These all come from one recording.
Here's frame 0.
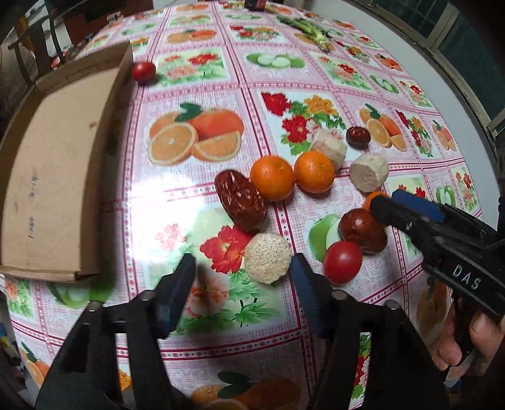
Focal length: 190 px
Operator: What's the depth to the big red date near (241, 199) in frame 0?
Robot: Roughly 12.3 cm.
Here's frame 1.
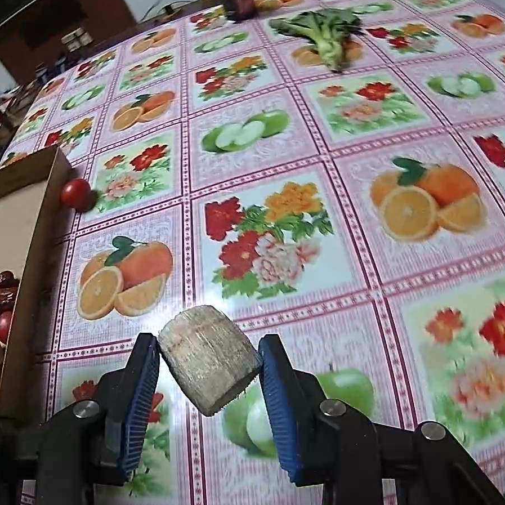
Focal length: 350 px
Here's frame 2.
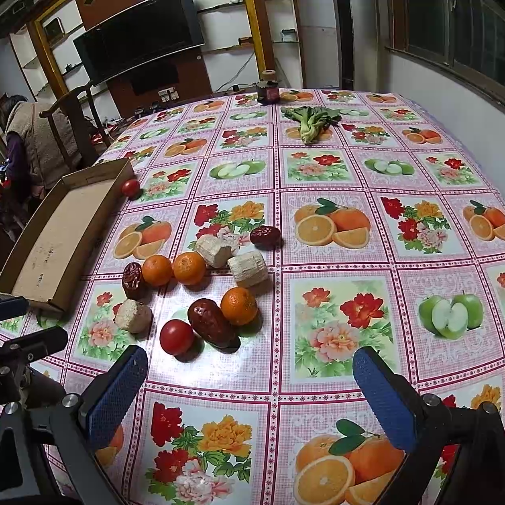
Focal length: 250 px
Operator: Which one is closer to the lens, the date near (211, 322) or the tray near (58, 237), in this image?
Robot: The date.
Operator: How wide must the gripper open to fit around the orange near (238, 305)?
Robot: Roughly 3.1 cm.
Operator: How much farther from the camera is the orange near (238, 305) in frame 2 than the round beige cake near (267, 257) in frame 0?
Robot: 8.9 cm.
